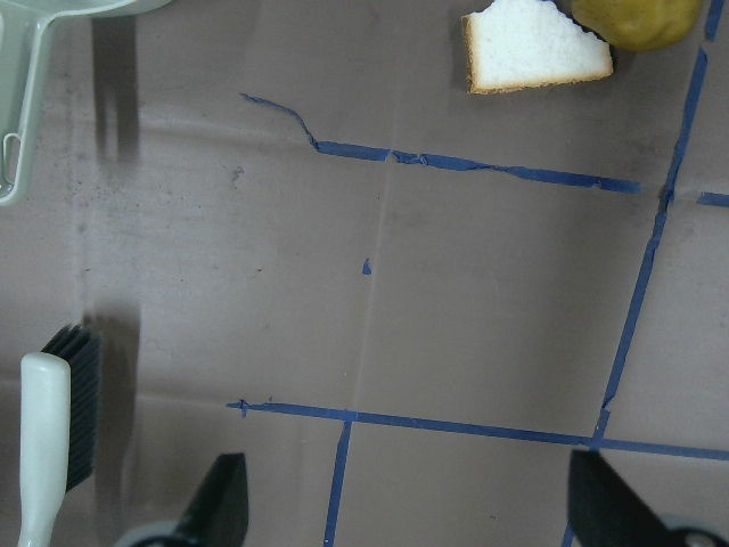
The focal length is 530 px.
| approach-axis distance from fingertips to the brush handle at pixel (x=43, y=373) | 25.0 cm |
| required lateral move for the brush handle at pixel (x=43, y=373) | left |
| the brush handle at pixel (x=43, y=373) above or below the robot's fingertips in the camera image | above |
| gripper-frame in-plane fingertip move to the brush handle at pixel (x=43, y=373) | left 26.6 cm, down 4.9 cm |
